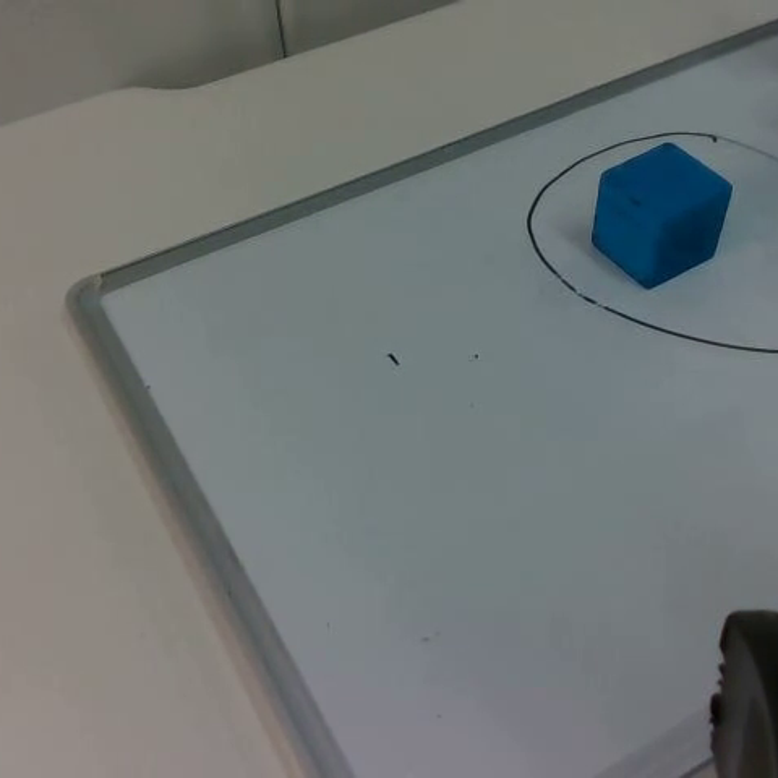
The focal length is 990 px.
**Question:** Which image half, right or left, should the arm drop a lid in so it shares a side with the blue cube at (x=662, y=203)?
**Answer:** right

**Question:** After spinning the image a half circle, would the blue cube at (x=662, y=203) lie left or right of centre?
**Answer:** left

